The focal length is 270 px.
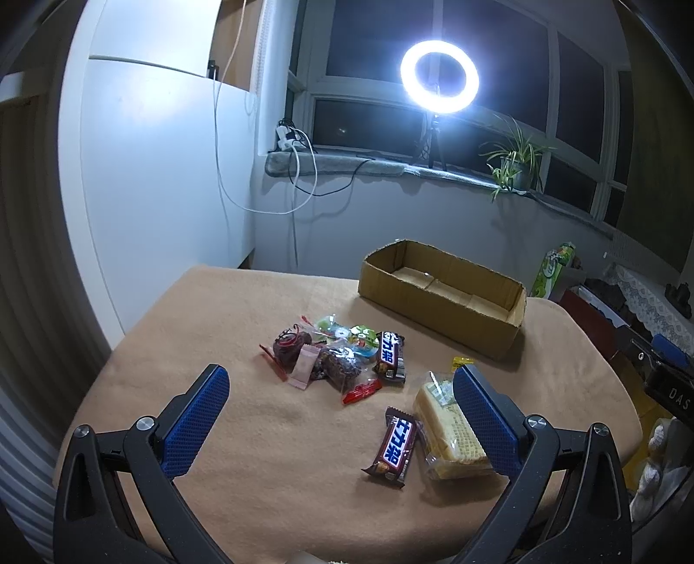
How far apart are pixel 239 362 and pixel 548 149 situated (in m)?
2.03

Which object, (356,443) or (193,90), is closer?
(356,443)

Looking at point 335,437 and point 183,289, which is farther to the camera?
point 183,289

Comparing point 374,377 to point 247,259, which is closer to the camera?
point 374,377

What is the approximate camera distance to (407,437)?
20.7 centimetres

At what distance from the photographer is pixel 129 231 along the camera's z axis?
0.935 ft

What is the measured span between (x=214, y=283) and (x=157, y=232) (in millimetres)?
137

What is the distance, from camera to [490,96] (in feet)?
3.70

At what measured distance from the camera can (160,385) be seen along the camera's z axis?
0.23 meters

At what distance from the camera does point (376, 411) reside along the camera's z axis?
252 millimetres

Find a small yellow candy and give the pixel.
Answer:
(462, 361)

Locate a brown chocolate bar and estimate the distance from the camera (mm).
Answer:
(393,358), 298 mm

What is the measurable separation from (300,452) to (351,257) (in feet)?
2.41

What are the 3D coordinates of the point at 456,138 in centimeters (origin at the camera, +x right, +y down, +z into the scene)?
(67.2, -88.8, 129.6)

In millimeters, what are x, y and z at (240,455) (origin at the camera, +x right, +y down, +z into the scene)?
(-90, 148, 189)

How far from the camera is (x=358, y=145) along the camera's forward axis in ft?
4.59

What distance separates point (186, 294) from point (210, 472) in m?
0.30

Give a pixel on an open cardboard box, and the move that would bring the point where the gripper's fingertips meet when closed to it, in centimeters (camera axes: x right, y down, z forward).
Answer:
(438, 300), offset (12.8, -1.9, 20.8)

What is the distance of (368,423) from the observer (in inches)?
9.37

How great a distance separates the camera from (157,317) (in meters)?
0.33
